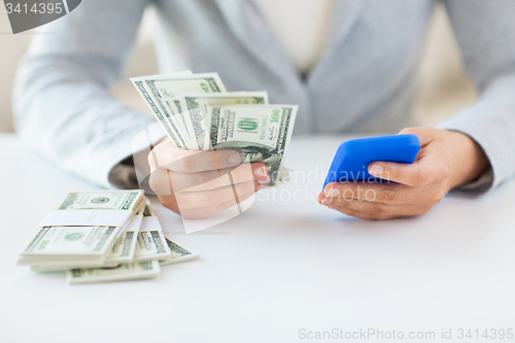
Q: The blue smartphone — depth?
A: Judging by eye, the blue smartphone is 42.8 centimetres from the camera.
Q: So how far is the blue smartphone at (369, 153) from the us dollar banknote at (201, 105)?
A: The straight-line distance between the blue smartphone at (369, 153) and the us dollar banknote at (201, 105) is 14.0 centimetres.
Q: Camera-to-us dollar banknote at (201, 105) range?
A: The depth of the us dollar banknote at (201, 105) is 44.0 centimetres.
